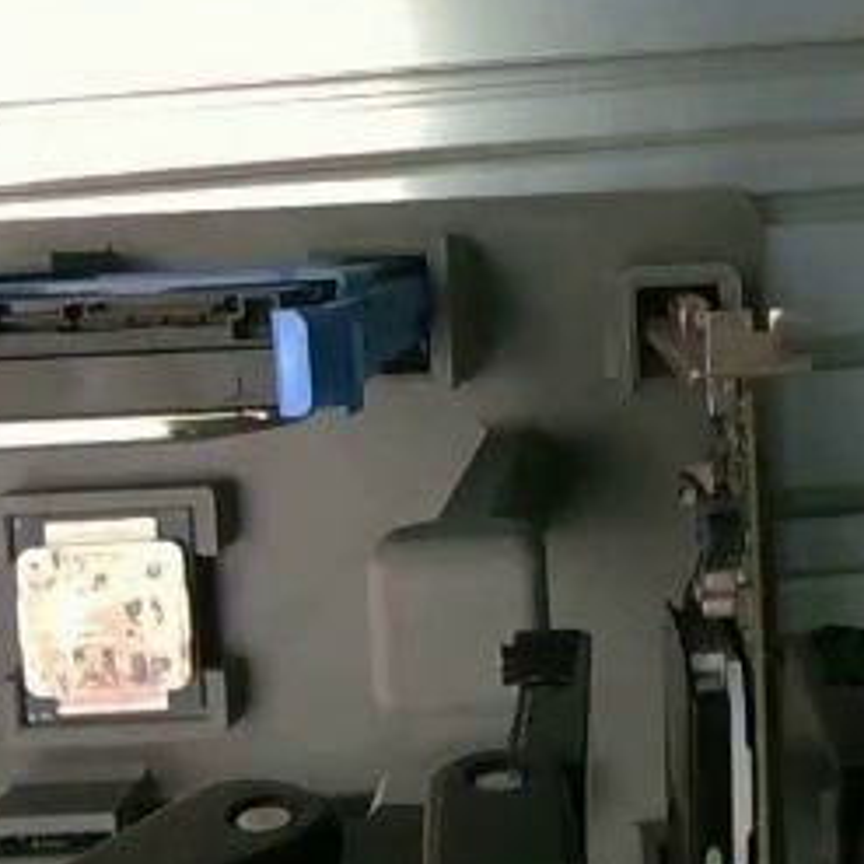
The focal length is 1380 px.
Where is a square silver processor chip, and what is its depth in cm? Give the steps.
Position in the image: (103, 603)
Edges: (100, 523), (110, 711)
Size in pixels = sqrt((110 - 100)^2 + (711 - 523)^2) = 188 px
Real size: about 4.8 cm
Depth = focal length * real size / size in pixels = 1380 * 4.8 / 188 = 35.2 cm
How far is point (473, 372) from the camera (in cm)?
36.3
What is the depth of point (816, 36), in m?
0.368
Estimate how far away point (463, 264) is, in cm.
34.8
